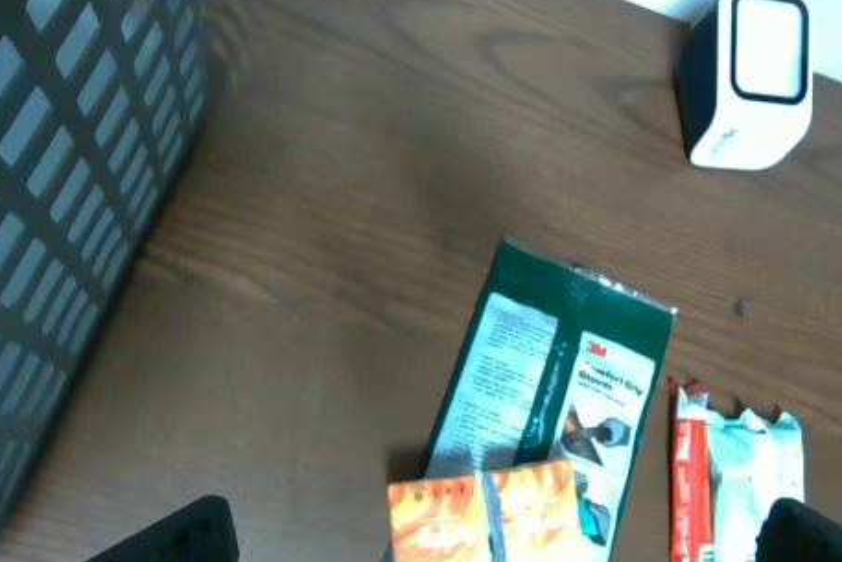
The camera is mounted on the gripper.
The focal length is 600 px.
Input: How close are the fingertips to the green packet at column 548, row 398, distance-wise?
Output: About 30.9 centimetres.
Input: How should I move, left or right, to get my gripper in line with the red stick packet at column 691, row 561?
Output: Right.
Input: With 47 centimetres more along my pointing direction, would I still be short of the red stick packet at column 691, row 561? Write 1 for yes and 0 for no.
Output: 0
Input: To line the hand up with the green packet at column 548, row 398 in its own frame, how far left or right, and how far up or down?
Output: 3.6 centimetres to the right, 15.2 centimetres down.
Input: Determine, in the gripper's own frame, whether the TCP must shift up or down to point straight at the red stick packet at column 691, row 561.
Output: Down.
